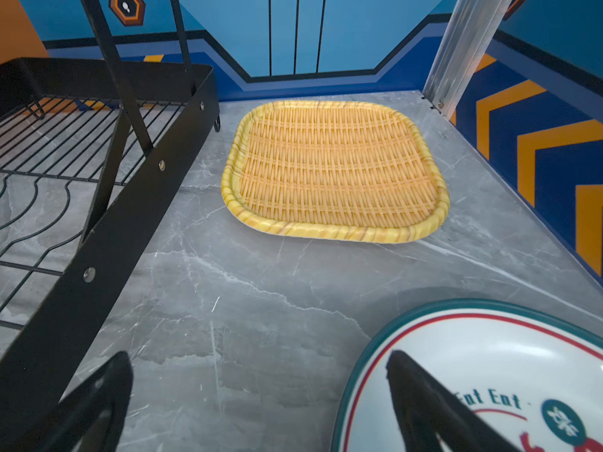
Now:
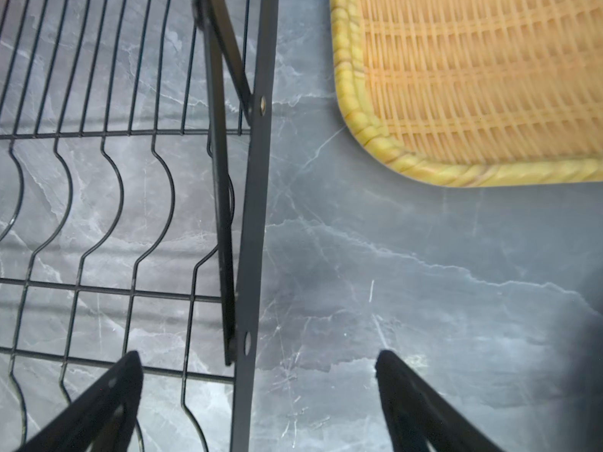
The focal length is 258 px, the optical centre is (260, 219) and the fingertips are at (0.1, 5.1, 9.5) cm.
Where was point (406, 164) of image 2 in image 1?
[245, 216]
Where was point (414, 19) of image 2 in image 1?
[279, 158]
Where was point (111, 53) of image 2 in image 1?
[98, 145]
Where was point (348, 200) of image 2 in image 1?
[218, 244]
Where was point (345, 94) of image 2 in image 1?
[223, 179]
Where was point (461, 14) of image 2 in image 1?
[306, 161]
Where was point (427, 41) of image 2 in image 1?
[284, 168]
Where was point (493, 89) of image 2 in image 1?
[314, 194]
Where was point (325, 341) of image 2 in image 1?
[168, 338]
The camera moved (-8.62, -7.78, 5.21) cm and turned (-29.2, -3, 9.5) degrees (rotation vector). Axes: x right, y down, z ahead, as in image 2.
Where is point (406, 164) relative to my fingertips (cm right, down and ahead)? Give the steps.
Same point in image 1: (245, 216)
Lens distortion: small
Corrected for the turn = (245, 216) rotated by (29.2, 3, -9.5) degrees = (245, 74)
Parallax in x = 245 - 406 = -161 px
Pixels from centre = 245 - 260 = -15 px
Depth = (focal length * move right - pixels from centre * move ahead) / parallax = (258 * (-8.62) - (-15) * 5.21) / (-161) = (-2223.96 - (-78.15)) / (-161) = -2145.81 / (-161) = 13.3 cm
Right of the camera: about 7.6 cm
Down from the camera: about -2.6 cm
Offset = (right, down, depth) - fingertips = (7.6, -2.6, 13.3) - (0.1, 5.1, 9.5) = (7.5, -7.7, 3.8) cm
Would closing now pinch that exact spot? no
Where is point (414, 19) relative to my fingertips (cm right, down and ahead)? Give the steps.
Same point in image 1: (279, 158)
Lens distortion: small
Corrected for the turn = (279, 158) rotated by (29.2, 3, -9.5) degrees = (274, -23)
Parallax in x = 274 - 414 = -140 px
Pixels from centre = 274 - 260 = 14 px
Depth = (focal length * move right - pixels from centre * move ahead) / parallax = (258 * (-8.62) - 14 * 5.21) / (-140) = (-2223.96 - 72.94) / (-140) = -2296.9 / (-140) = 16.4 cm
Right of the camera: about 9.9 cm
Down from the camera: about -11.9 cm
Offset = (right, down, depth) - fingertips = (9.9, -11.9, 16.4) - (0.1, 5.1, 9.5) = (9.8, -17.0, 6.9) cm
Would closing now pinch that exact spot? no
